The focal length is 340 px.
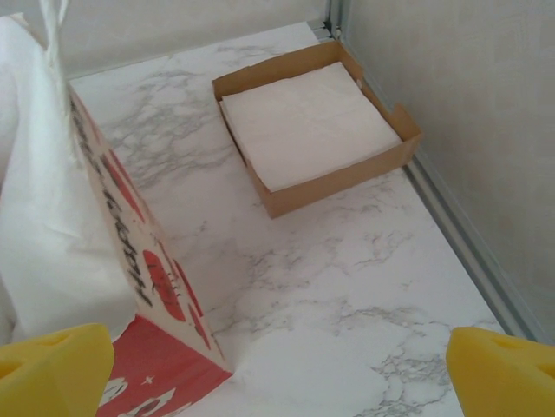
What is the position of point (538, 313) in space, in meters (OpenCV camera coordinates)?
(0.285, 0.111, 0.369)

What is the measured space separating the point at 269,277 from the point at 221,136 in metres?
0.222

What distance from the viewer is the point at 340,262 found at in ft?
1.293

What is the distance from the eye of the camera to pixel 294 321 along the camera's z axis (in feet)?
1.196

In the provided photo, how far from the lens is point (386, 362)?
13.42 inches

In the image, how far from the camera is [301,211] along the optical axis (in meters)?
0.429

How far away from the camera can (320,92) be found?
1.640 ft

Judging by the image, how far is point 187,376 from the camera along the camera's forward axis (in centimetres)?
23.2

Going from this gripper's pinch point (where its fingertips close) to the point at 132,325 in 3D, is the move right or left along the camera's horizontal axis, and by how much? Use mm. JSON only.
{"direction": "left", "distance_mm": 54}

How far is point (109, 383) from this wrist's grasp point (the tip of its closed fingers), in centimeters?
11.1

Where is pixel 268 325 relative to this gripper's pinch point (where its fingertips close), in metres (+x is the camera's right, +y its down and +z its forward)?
(-0.010, 0.085, 0.271)

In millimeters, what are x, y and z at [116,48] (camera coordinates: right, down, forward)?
(-273, -277, 575)

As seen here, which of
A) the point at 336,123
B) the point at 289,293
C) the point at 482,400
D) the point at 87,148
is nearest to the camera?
the point at 482,400

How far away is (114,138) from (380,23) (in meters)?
0.444

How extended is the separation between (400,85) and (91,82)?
0.501 meters

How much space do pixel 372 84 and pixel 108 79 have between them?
17.63 inches

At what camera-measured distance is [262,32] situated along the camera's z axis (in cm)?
60.8

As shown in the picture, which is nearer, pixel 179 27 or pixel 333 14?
pixel 179 27

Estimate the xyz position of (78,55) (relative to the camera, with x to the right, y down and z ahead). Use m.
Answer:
(-0.332, -0.261, 0.565)

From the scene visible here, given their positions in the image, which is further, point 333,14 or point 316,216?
point 333,14

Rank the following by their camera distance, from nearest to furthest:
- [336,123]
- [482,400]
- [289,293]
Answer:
[482,400], [289,293], [336,123]

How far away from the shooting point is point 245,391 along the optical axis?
13.13 inches

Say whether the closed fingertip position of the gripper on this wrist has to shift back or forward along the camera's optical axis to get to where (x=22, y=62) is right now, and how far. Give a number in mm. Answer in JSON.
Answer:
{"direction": "forward", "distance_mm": 96}

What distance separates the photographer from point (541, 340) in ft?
1.177

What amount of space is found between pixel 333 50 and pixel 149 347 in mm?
490

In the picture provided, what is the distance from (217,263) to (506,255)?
13.47 inches

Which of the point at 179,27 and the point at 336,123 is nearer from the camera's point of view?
the point at 336,123
